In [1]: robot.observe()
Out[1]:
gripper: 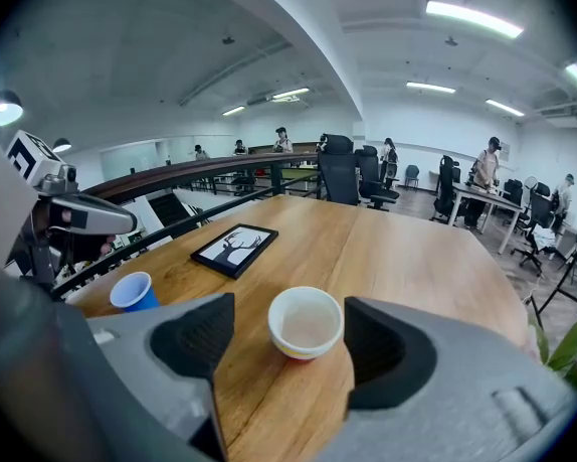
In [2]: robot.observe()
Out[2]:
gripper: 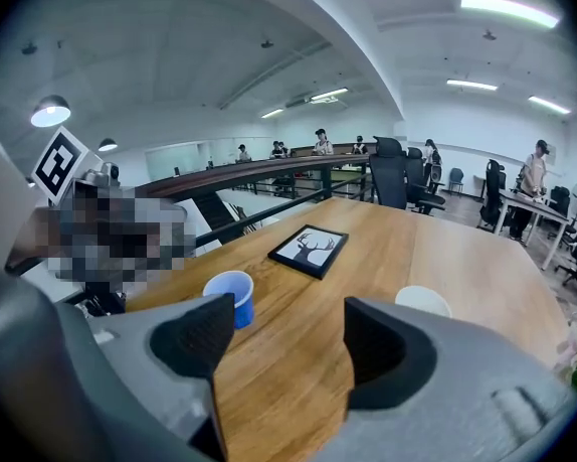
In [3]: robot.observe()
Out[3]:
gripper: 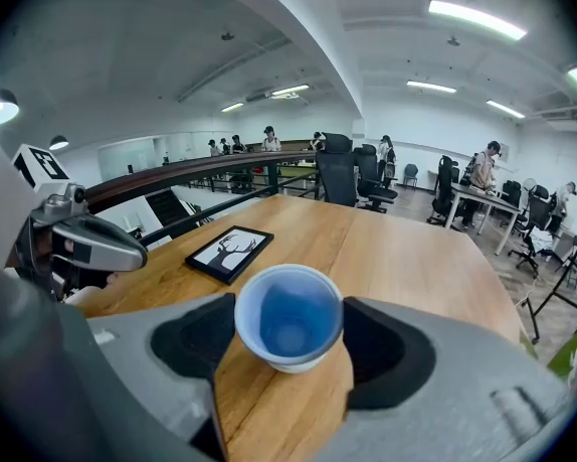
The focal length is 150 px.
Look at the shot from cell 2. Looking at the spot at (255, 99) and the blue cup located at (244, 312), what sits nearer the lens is the blue cup located at (244, 312).
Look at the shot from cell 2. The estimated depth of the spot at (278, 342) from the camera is 20.4 centimeters.
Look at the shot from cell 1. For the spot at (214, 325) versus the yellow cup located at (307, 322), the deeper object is the yellow cup located at (307, 322).
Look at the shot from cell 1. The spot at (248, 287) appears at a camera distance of 28.4 centimeters.
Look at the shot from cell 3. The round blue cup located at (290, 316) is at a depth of 11.6 centimeters.
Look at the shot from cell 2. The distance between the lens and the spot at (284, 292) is 29.4 centimeters.
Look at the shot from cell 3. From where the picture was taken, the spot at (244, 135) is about 566.0 centimeters away.
